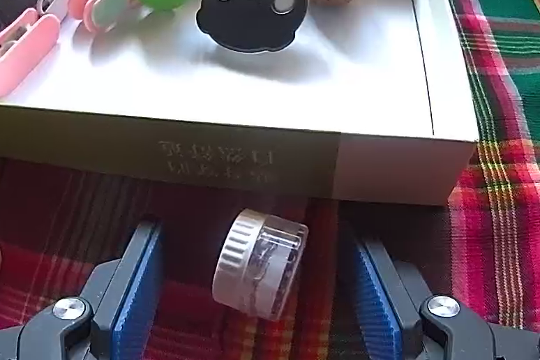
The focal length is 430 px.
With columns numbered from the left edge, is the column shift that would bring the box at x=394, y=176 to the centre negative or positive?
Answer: Negative
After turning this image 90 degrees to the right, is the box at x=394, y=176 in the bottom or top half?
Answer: Bottom
